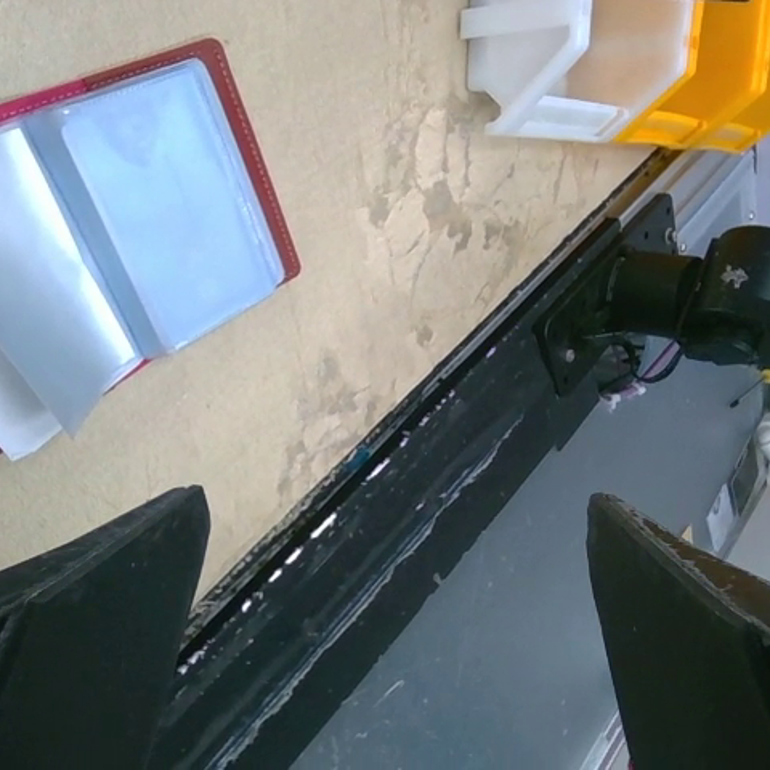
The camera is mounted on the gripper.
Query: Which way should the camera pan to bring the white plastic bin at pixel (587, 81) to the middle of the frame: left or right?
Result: right
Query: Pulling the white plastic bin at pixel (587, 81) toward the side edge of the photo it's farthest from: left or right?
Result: left
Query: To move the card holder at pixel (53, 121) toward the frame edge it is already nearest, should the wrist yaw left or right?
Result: right
